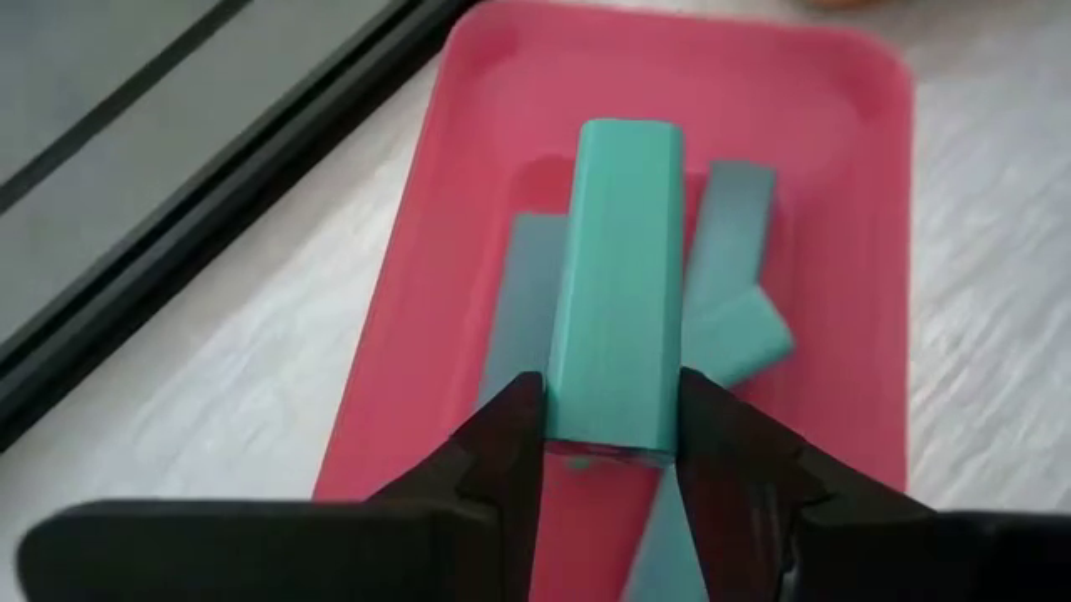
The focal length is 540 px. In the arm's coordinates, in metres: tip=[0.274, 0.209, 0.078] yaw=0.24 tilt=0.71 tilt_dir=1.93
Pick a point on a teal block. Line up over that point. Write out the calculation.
Teal block: pixel (618, 301)
Spot straight below the gripper: (590, 400)
Offset right in the image ≈ 0.006 m
Offset up in the image ≈ 0.015 m
Image right, in the arm's axes = (cos(yaw), sin(yaw)) = (cos(0.24), sin(0.24)) = (0.971, 0.238)
Image up, in the arm's axes = (-sin(yaw), cos(yaw)) = (-0.238, 0.971)
Move = offset right * image right + offset up * image up = 0.006 * (0.971, 0.238) + 0.015 * (-0.238, 0.971) = (0.002, 0.016) m
Target = tip + move = (0.274, 0.209) + (0.002, 0.016) = (0.276, 0.225) m
Distance to move = sqrt(0.002^2 + 0.016^2) = 0.016 m
Lined up already (within 0.02 m)? 0.016 < 0.02, so yes
